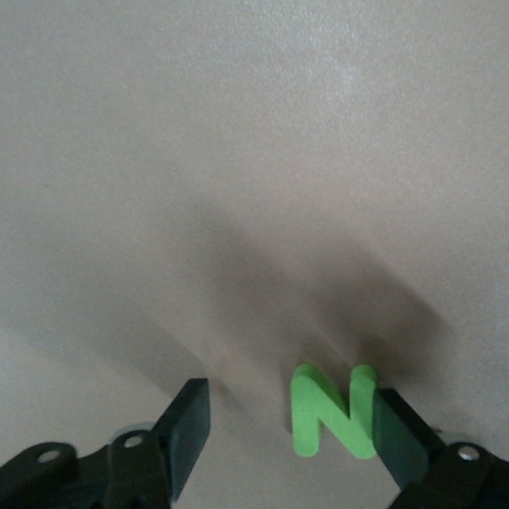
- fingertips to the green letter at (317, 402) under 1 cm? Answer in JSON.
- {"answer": false}
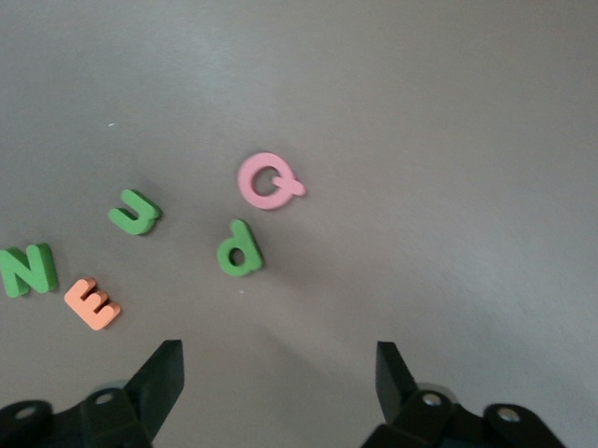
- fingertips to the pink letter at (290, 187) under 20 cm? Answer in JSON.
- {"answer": true}
